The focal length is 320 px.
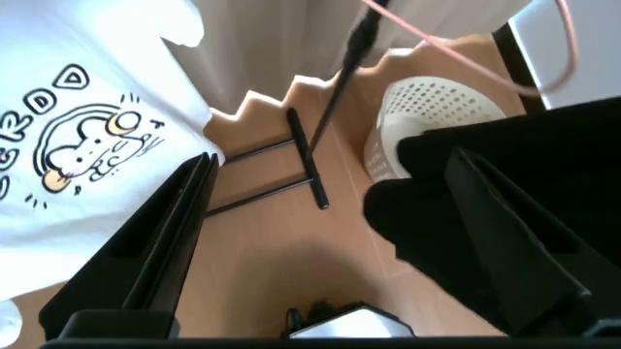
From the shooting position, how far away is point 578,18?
1054 mm

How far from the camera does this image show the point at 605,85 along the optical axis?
1.01 meters

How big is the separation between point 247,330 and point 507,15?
1.52 metres

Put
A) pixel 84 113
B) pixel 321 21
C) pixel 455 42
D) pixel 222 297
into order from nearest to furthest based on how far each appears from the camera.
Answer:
pixel 84 113
pixel 321 21
pixel 222 297
pixel 455 42

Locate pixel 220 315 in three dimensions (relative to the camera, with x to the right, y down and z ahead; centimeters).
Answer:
(-31.7, 48.0, 107.9)

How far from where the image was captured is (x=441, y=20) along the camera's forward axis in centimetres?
113.4

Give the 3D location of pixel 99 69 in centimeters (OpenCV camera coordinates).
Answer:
(-24.9, -12.5, 36.1)

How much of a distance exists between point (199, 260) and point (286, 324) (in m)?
0.38

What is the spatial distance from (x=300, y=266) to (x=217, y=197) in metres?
0.39

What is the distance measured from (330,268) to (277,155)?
463 mm

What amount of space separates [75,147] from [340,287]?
3.146 ft

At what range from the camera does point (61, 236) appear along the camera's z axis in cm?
41.8

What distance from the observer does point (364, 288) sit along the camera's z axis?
1.16m

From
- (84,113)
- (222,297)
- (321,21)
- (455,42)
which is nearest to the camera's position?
(84,113)

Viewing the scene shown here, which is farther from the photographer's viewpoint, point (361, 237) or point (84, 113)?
point (361, 237)

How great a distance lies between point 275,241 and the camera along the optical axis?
1150mm

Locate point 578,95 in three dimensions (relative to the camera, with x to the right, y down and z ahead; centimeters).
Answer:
(92.2, -28.1, 109.6)

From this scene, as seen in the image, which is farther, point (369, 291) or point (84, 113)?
point (369, 291)

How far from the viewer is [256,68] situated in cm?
102.1

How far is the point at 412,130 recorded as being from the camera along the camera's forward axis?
1.28 m

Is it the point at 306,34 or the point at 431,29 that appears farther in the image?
the point at 431,29

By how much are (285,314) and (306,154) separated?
0.57 metres

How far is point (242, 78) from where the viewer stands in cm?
105.4
